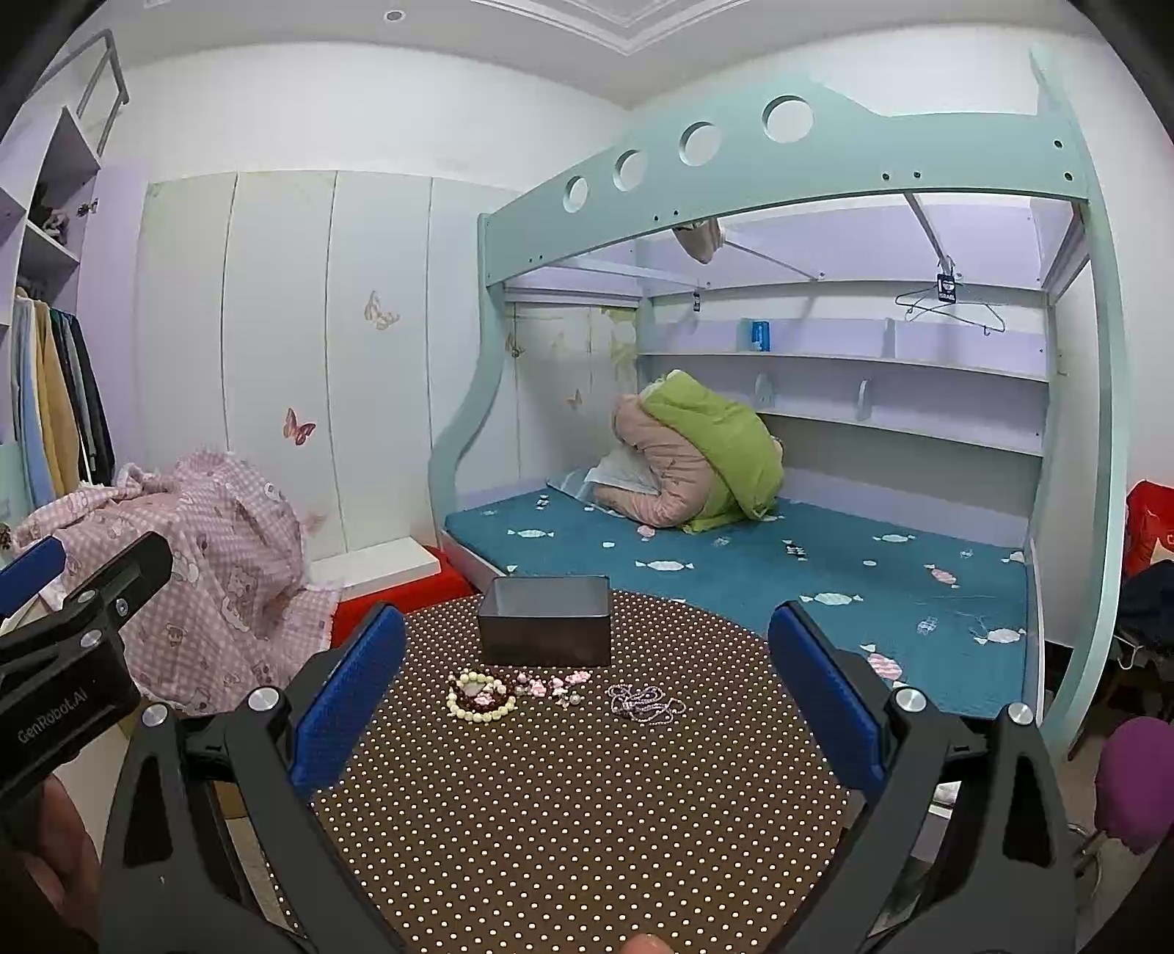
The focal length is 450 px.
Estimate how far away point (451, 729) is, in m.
0.372
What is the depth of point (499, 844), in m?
0.248
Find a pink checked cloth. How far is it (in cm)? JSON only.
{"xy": [234, 624], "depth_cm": 68.7}
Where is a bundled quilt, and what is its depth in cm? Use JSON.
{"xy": [715, 459], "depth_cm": 151.8}
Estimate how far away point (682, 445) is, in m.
1.558
